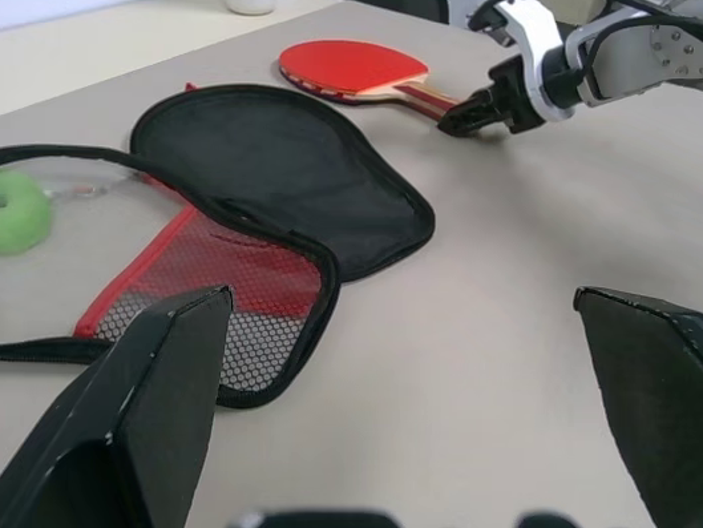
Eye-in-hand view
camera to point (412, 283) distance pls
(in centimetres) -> Around 33.3 centimetres
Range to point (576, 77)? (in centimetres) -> Around 38.0 centimetres
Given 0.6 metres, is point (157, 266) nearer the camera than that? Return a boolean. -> True
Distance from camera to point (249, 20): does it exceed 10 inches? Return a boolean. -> True
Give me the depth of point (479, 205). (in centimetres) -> Around 40.6 centimetres
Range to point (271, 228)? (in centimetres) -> Around 34.3 centimetres
